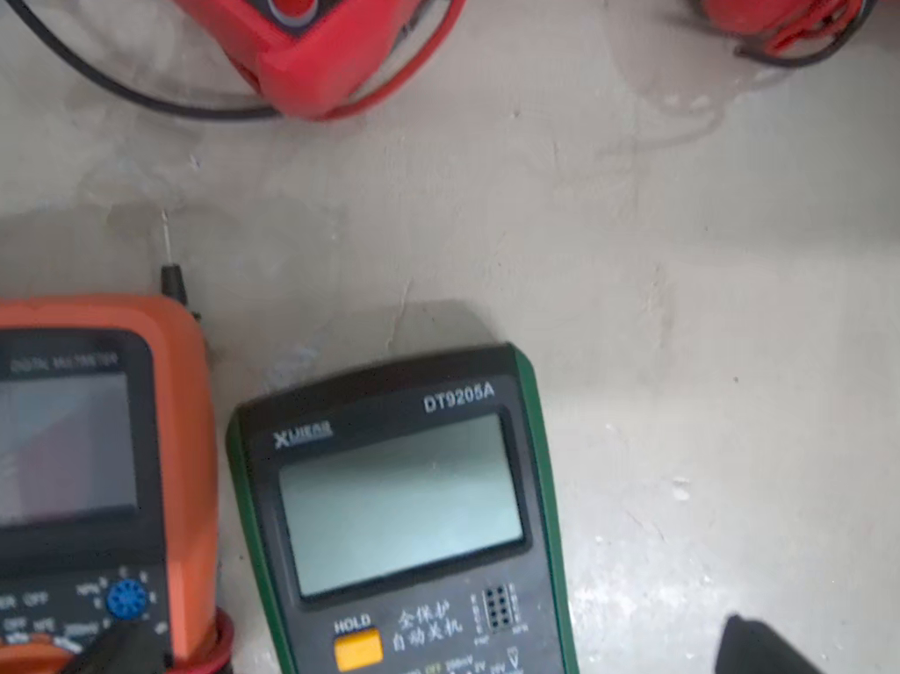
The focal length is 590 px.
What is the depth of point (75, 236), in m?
0.17
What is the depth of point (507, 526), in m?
0.16
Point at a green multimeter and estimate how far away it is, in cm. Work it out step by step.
Position in the image: (400, 499)
Edge pixels: (277, 646), (564, 597)
Span in the image = √((564 − 277)² + (646 − 597)²) = 291 px
Physical span ≈ 7.8 cm
Distance from the camera = focal length × physical span / span in the image = 590 × 7.8 / 291 = 15.8 cm
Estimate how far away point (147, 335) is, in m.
0.13
